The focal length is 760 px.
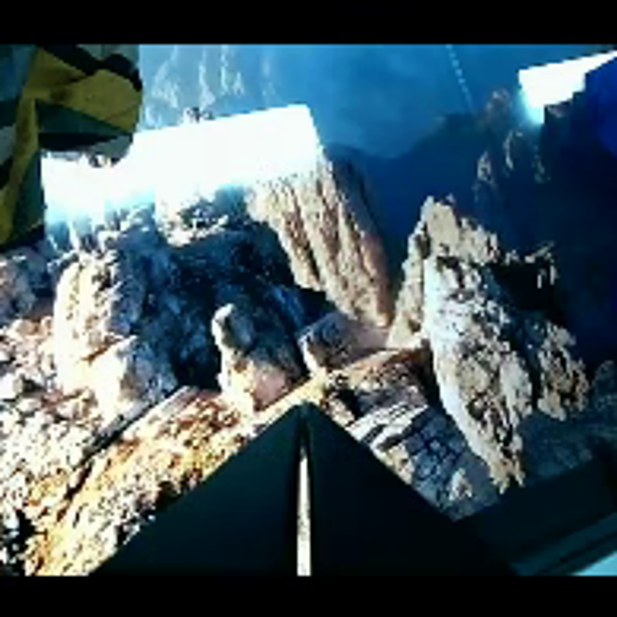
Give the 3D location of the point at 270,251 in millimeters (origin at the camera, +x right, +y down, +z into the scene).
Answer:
(-25, -37, 498)

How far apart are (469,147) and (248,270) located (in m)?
0.205

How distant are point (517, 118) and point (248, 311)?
0.904 ft

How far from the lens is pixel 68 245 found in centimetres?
45.4

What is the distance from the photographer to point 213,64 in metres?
0.524

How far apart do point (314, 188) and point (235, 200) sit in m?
0.058

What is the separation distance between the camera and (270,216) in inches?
19.85

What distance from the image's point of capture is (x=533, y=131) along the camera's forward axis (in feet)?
1.971

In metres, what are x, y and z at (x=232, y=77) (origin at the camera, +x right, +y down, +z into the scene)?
(-0.052, -0.159, 0.524)

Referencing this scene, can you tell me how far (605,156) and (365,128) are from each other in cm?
21.3

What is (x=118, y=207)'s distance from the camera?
47.0cm

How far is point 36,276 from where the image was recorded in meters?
0.441

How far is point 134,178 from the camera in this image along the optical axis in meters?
0.480

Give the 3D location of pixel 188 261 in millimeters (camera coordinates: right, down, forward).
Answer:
(-76, -30, 476)

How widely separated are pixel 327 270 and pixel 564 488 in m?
0.226

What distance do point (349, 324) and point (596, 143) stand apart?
10.80 inches

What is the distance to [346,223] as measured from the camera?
0.522 m

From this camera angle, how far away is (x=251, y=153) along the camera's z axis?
1.677 ft
